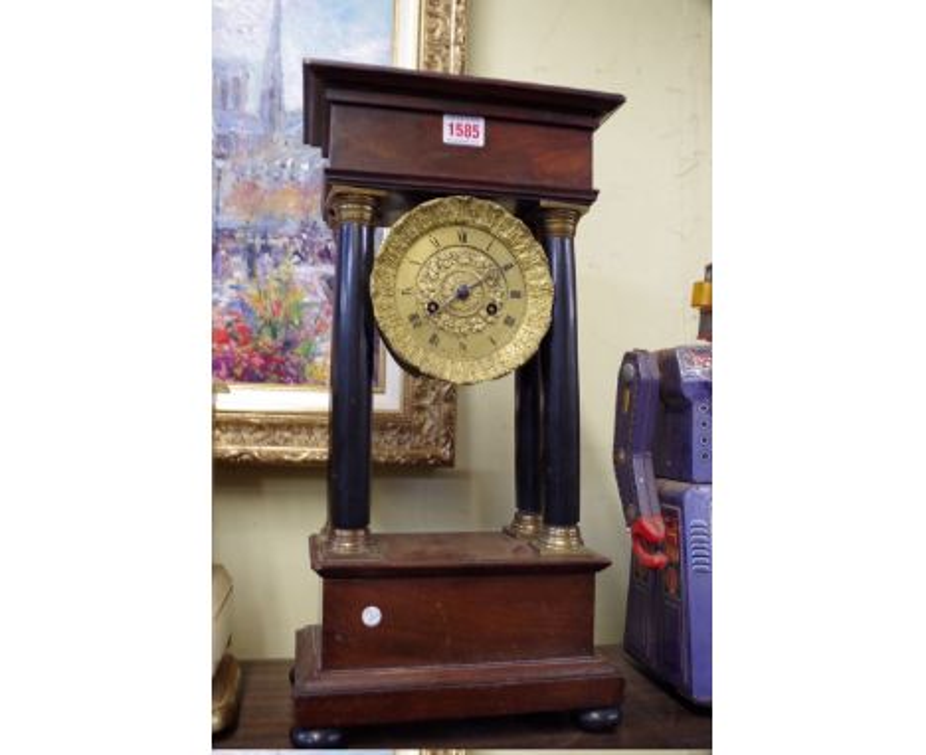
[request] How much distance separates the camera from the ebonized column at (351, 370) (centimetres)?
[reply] approx. 82.7 cm
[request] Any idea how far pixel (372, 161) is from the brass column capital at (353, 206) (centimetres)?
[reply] approx. 3.5 cm
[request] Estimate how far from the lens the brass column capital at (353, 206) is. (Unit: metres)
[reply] approx. 0.831 m
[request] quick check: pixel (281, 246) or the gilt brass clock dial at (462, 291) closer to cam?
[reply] the gilt brass clock dial at (462, 291)
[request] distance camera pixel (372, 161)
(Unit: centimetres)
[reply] approx. 82.8 cm
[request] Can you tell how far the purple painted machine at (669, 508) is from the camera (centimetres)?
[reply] approx. 90.1 cm
